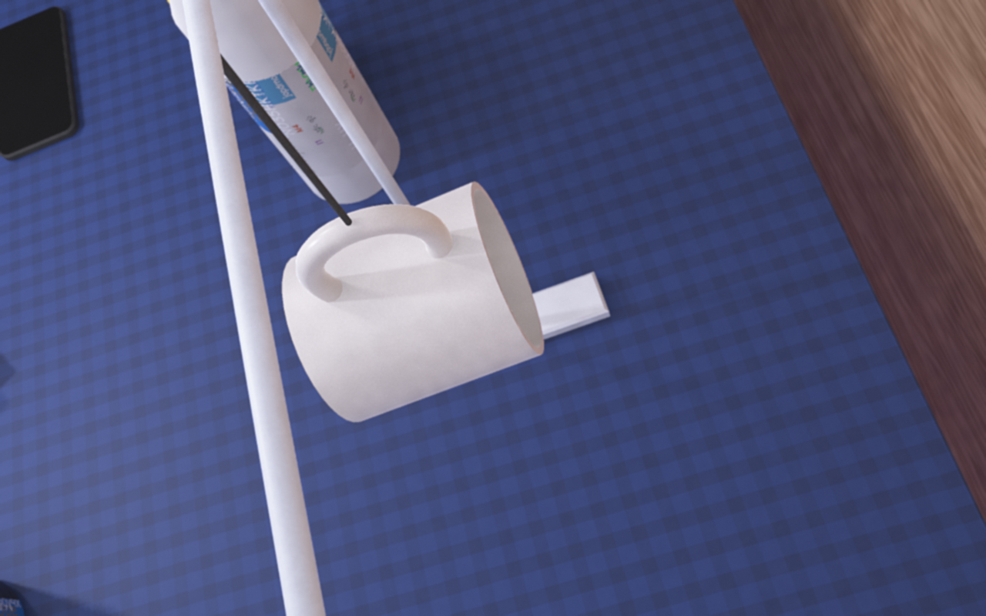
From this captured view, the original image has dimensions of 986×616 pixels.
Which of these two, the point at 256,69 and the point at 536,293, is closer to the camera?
the point at 256,69

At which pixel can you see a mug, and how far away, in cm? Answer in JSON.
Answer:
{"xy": [409, 302], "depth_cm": 31.3}

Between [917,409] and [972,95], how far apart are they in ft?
0.642

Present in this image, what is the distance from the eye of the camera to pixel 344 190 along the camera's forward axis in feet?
2.057

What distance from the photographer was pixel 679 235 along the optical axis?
0.578 m

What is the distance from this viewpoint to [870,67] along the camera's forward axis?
66.7 centimetres

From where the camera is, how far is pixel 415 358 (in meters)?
0.320

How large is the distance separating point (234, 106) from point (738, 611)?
52.6 cm

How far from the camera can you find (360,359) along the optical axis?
0.321 metres

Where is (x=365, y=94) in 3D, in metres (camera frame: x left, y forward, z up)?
(0.086, 0.584, 0.143)

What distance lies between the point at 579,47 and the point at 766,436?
1.043 feet

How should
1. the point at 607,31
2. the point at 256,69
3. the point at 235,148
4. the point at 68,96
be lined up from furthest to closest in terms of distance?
the point at 68,96
the point at 607,31
the point at 256,69
the point at 235,148

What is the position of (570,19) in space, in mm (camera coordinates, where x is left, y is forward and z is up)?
(-59, 663, 220)

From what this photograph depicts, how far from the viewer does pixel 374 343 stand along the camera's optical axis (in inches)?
12.51

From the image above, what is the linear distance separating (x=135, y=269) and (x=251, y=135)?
0.137m

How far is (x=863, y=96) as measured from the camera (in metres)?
0.700

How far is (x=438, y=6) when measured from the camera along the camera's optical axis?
27.39 inches

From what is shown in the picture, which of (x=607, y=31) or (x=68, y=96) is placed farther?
(x=68, y=96)
